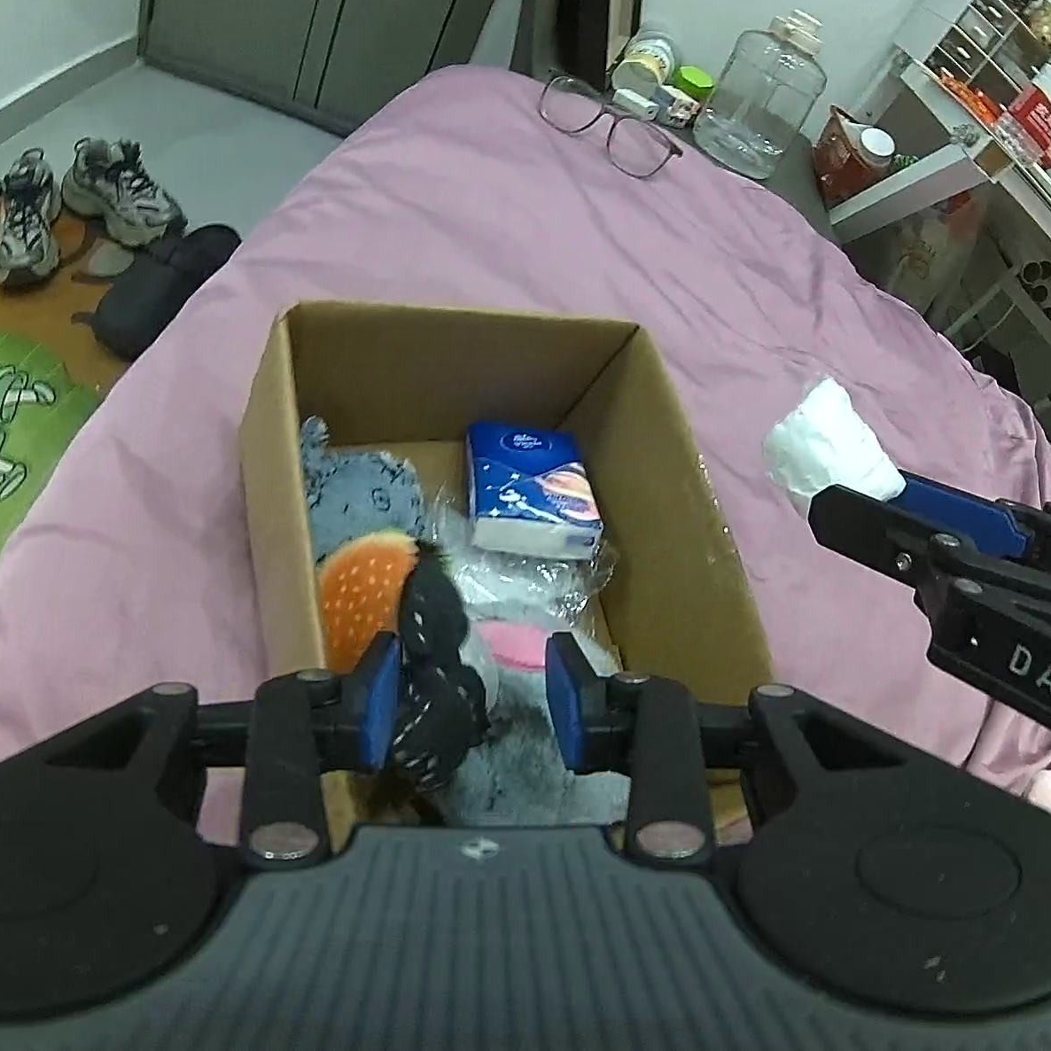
In image terms, the vertical direction the wrinkled pink bed cover @ (x=486, y=192) must move to reach the black knitted sock is down.
To get the wrinkled pink bed cover @ (x=486, y=192) to the position of the glossy blue tissue pack @ (x=530, y=485), move it in camera terms 2 cm to the right, 21 cm down and 16 cm back.
For the black knitted sock versus the fuzzy grey plush in the camera frame, the vertical direction is down.
The side of the image the glossy blue tissue pack must move toward to reach the fuzzy grey plush is the left.
